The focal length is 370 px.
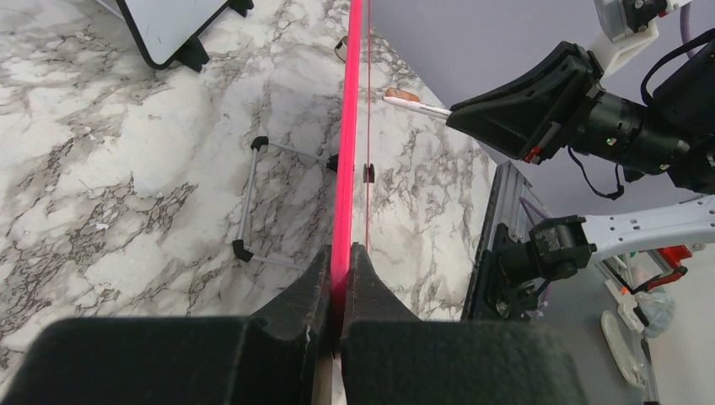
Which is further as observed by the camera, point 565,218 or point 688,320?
point 688,320

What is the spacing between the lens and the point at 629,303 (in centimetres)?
93.7

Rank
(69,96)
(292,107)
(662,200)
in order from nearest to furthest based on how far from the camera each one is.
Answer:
(69,96), (292,107), (662,200)

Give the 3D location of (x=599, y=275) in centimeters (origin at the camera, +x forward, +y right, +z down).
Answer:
(92.8, 61.4, 17.6)

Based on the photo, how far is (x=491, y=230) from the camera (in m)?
0.675

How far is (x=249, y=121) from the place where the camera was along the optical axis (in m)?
0.443

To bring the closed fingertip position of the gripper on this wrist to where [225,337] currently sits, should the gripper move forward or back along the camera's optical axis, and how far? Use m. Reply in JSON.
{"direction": "back", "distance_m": 0.116}

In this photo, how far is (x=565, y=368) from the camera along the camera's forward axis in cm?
3.2

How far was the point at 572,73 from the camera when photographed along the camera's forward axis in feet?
0.983

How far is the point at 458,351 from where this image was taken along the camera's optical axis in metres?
0.032

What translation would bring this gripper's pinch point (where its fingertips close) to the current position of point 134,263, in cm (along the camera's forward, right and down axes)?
(15.5, -18.3, 2.9)

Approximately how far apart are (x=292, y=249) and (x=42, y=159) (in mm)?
231

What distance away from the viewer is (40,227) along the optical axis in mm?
275

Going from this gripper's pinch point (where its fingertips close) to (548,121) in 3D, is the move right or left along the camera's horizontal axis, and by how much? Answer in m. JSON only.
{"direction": "right", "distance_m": 0.178}

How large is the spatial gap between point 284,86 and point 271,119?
70 millimetres

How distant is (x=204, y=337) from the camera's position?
3.3 cm

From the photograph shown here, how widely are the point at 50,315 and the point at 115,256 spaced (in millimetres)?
57

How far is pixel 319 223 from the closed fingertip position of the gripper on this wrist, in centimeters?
29.7

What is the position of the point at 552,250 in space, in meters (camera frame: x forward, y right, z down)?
(0.544, 0.288, 0.065)

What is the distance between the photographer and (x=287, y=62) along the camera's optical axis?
534 mm

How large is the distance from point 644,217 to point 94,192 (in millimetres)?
669

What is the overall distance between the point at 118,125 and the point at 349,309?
361 millimetres

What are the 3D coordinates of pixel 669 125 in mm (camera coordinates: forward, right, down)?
(314, 269, -71)

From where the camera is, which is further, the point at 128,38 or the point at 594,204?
the point at 594,204

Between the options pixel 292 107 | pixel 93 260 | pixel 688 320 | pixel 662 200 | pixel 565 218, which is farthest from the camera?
pixel 688 320

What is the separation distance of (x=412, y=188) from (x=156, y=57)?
15.23 inches

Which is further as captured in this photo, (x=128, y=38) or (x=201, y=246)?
(x=128, y=38)
